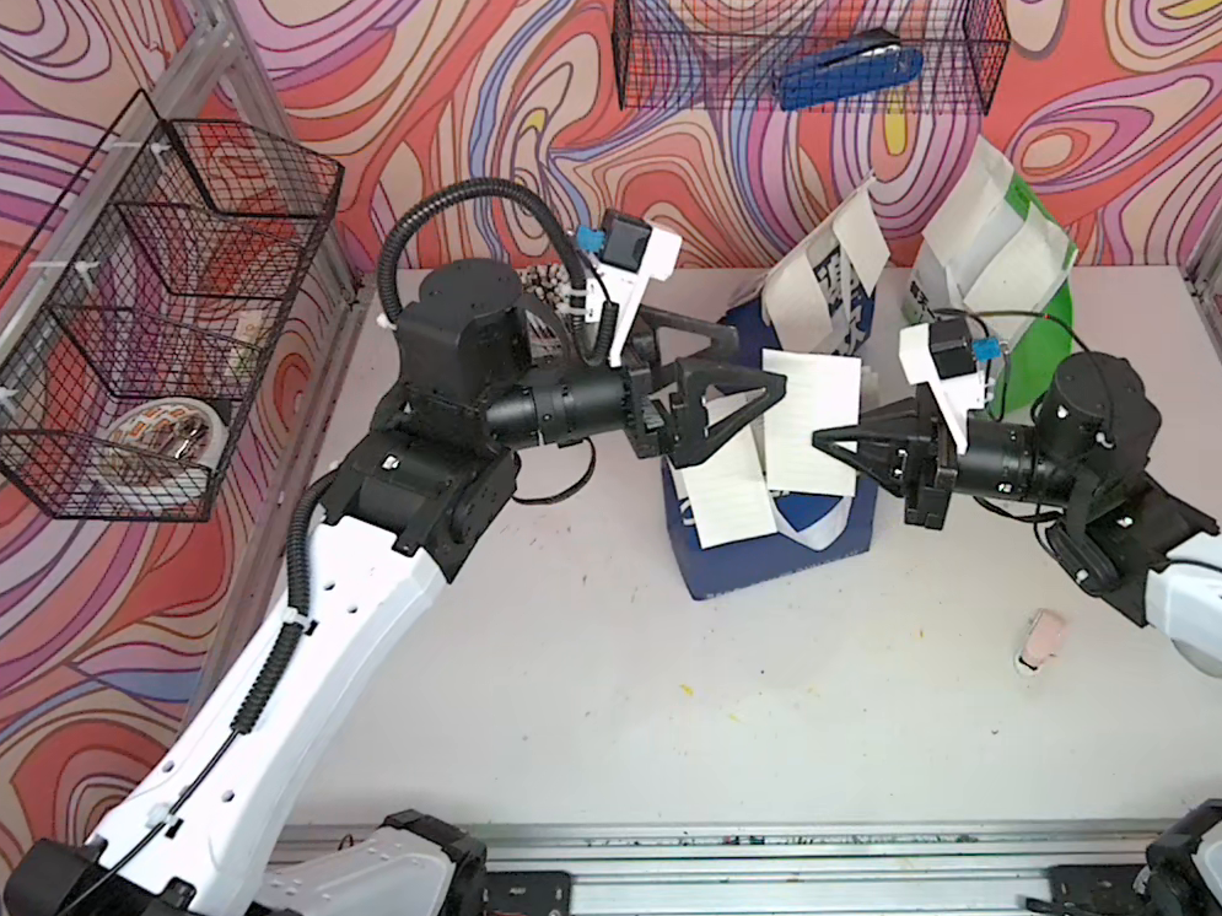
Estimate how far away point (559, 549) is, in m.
0.98
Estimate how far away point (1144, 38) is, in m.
1.01
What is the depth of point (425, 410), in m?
0.52
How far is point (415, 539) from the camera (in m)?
0.47
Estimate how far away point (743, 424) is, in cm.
56.0
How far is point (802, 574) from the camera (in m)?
0.95
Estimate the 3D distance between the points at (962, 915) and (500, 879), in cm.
39.3
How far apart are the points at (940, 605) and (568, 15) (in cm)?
74.9
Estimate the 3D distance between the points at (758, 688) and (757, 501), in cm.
20.9
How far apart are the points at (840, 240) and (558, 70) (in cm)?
38.3
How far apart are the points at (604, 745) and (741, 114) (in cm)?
71.7
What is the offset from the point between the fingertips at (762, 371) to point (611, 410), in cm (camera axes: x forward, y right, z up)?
-4.8, -9.6, -2.4
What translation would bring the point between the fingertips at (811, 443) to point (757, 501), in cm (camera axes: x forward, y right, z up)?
12.2, -3.8, -6.2
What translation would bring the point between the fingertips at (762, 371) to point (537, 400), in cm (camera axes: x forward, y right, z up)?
-6.1, -14.0, -1.7
